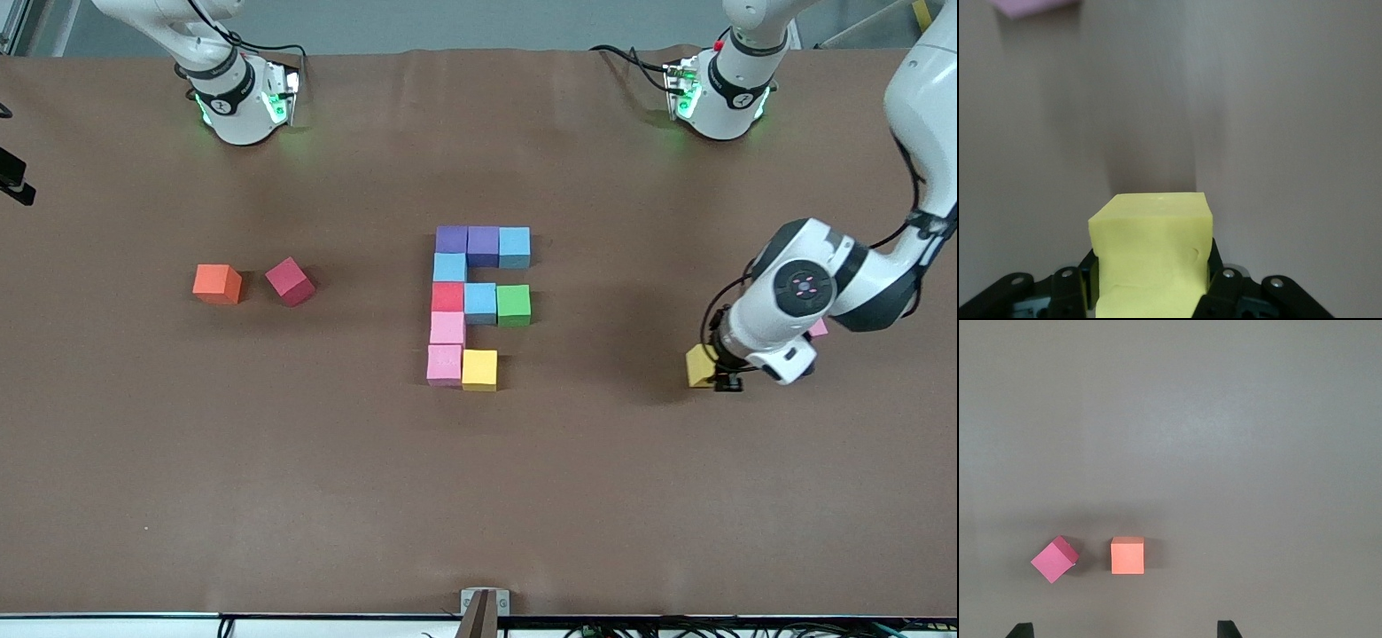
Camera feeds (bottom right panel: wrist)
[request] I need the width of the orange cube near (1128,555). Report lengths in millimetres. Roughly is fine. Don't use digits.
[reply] sixty-four millimetres
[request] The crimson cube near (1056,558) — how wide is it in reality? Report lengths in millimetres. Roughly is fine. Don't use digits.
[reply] seventy-six millimetres
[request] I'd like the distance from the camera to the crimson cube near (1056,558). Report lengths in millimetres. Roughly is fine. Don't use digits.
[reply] five hundred eighty-six millimetres
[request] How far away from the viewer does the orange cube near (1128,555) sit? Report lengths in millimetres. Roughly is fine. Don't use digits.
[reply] five hundred eighty-seven millimetres
